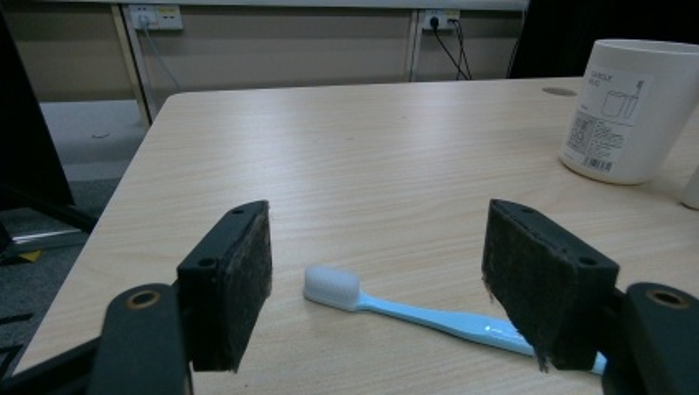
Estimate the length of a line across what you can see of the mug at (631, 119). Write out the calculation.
Physical size ≈ 11.4 cm
Edge pixels: (612, 183), (655, 41)
Apparent size = sqrt((655 - 612)^2 + (183 - 41)^2) = 148 px
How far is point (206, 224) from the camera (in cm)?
21.1
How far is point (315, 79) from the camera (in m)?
1.694
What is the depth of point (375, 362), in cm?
13.8
